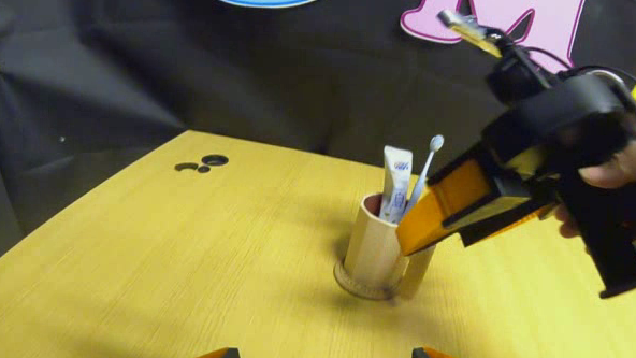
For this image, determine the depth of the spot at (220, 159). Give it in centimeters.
67.3 centimeters
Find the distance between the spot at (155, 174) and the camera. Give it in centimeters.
58.0 centimeters
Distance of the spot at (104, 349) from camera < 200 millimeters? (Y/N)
N
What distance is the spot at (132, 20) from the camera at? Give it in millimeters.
574 millimeters
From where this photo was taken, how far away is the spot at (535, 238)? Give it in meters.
0.584 meters
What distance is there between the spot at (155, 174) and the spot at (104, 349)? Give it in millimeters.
395 millimeters
